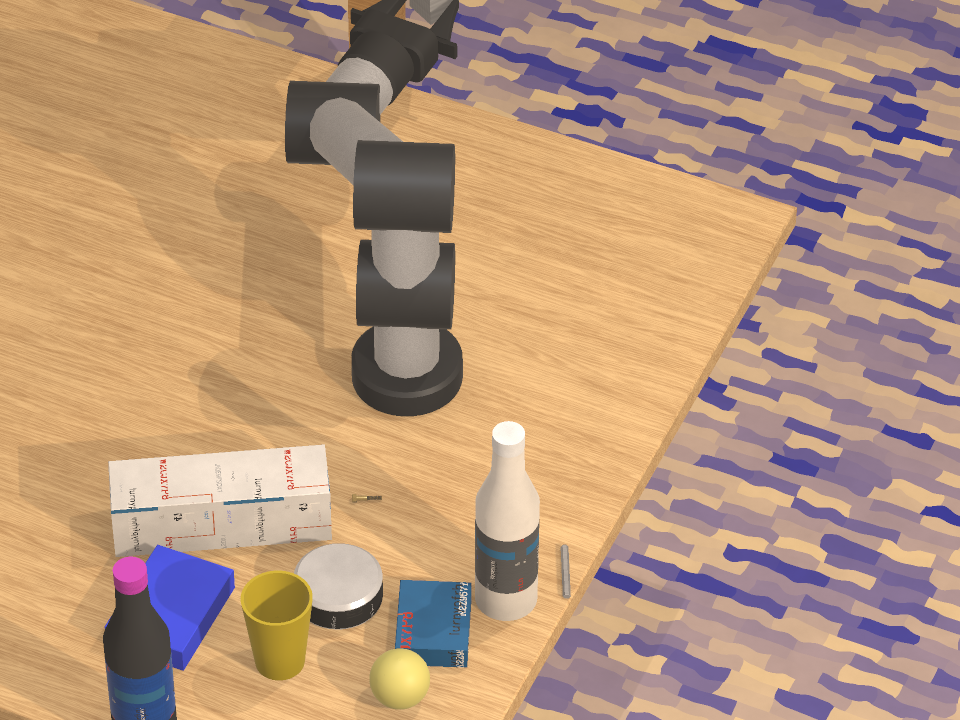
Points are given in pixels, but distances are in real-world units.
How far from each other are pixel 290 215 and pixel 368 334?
23.0cm

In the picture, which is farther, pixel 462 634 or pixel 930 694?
pixel 930 694

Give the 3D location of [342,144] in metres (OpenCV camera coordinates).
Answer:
(-0.137, -0.214, 3.668)

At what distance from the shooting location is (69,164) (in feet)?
12.99

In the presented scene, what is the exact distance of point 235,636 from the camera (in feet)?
11.50

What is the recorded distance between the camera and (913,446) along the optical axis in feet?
15.43

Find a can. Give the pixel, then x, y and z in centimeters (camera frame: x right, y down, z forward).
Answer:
[342, 585], at (-13.1, 21.4, 350.5)

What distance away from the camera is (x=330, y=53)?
5.22m

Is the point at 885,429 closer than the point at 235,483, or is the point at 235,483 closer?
the point at 235,483

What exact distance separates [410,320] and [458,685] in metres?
0.38

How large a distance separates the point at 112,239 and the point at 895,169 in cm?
152.5

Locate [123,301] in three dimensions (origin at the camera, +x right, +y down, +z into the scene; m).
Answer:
(-0.368, -0.060, 3.817)

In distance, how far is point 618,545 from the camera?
15.041 ft

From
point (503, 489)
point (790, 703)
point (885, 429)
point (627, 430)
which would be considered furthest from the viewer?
point (885, 429)

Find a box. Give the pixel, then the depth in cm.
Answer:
(435, 621), 348.5 cm

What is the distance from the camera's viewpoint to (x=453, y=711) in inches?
135.61

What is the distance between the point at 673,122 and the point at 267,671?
1837 mm

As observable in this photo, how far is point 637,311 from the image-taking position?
381.0 centimetres

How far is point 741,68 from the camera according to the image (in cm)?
520.5
